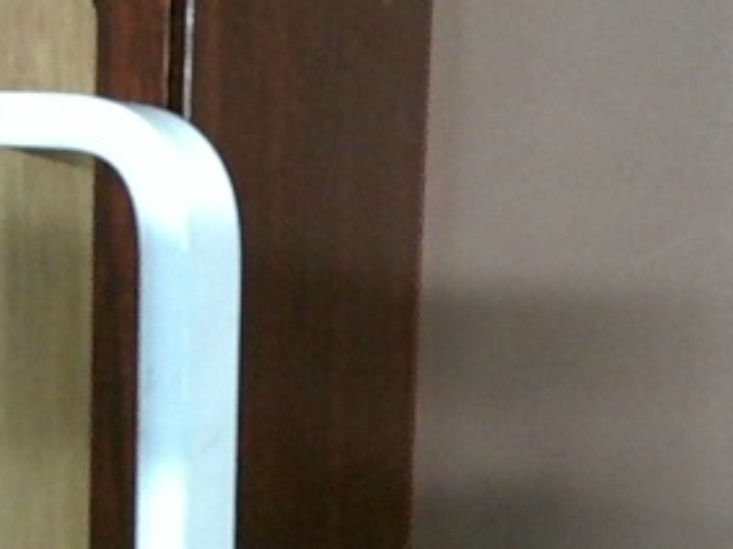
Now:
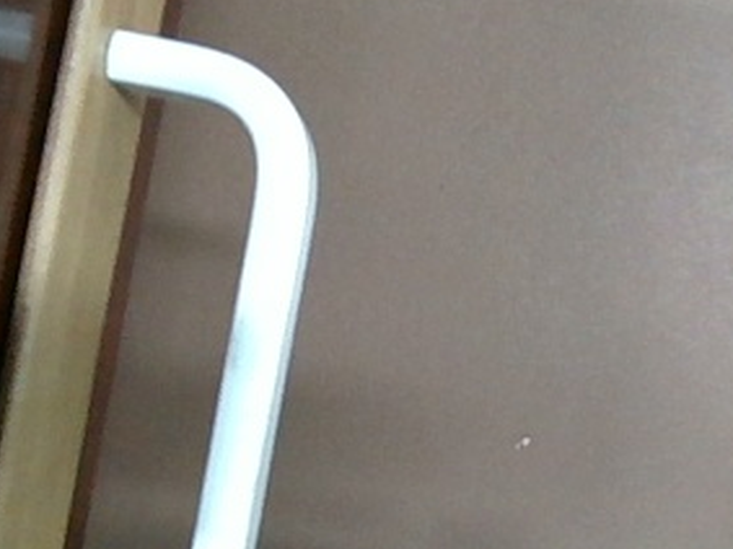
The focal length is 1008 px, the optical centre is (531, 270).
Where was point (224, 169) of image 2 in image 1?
out of view
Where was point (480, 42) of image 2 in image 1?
out of view
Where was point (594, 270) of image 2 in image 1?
out of view
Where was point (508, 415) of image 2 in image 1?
out of view
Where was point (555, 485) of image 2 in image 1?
out of view
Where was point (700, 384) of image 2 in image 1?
out of view
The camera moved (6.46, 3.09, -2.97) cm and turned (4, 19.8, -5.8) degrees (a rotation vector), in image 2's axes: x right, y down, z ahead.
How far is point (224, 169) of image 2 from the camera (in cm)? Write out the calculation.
In image 1: out of view, so can't triangulate
Depth by eye ≈ 28.8 cm
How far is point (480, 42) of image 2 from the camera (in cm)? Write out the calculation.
In image 1: out of view, so can't triangulate
Depth by eye ≈ 29.0 cm
